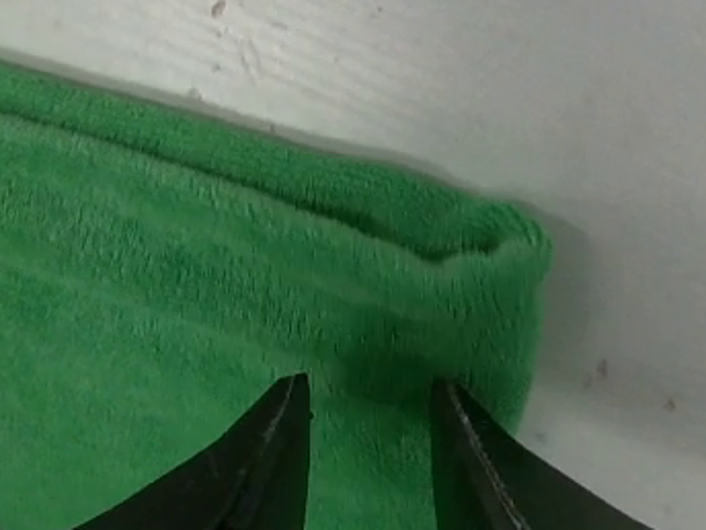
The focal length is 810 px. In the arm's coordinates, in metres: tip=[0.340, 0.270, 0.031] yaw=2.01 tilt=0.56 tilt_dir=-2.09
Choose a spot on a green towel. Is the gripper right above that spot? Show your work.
Green towel: pixel (1, 286)
Spot straight below the gripper: (392, 361)
Gap right in the picture ≈ -0.093 m
Gap up in the picture ≈ 0.005 m
Picture right, in the arm's axes = (cos(yaw), sin(yaw)) = (cos(2.01), sin(2.01)) = (-0.425, 0.905)
Picture up, in the arm's axes = (-sin(yaw), cos(yaw)) = (-0.905, -0.425)
Move = gap right * picture right + gap up * picture up = -0.093 * (-0.425, 0.905) + 0.005 * (-0.905, -0.425) = (0.035, -0.086) m
Target = tip + move = (0.340, 0.270) + (0.035, -0.086) = (0.375, 0.184) m
Length of the move = sqrt(0.035^2 + (-0.086)^2) = 0.093 m
Lined up (within 0.02 m)? 0.093 >= 0.02, so no
